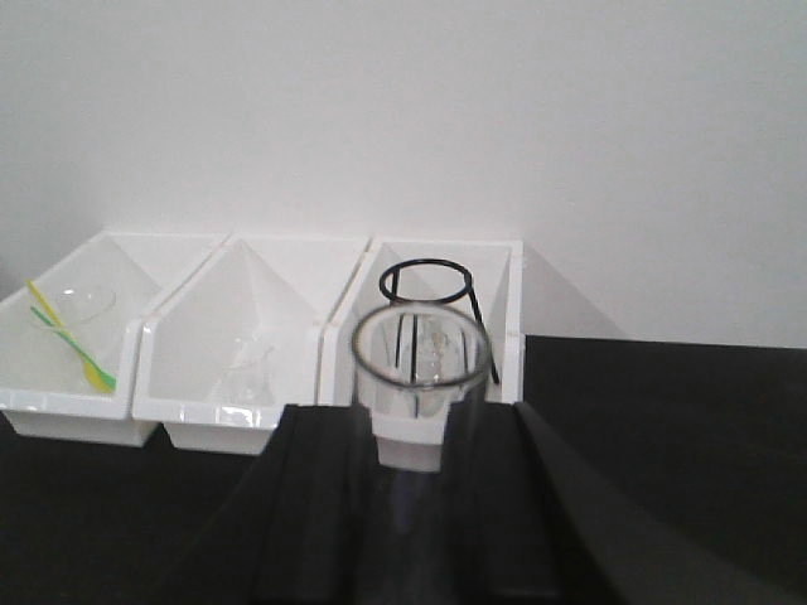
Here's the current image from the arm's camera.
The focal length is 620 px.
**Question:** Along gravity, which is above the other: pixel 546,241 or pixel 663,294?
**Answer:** pixel 546,241

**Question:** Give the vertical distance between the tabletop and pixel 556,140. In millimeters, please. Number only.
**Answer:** 216

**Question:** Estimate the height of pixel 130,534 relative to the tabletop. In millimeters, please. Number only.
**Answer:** 0

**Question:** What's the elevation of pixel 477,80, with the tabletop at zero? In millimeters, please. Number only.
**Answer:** 272

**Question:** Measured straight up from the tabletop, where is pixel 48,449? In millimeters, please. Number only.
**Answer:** 0

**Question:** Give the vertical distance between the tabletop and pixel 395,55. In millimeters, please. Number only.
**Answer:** 296

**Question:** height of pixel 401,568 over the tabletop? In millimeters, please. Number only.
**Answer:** 306

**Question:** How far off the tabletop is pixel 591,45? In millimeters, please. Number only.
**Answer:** 298

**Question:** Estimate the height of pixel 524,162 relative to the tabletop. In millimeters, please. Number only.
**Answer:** 195

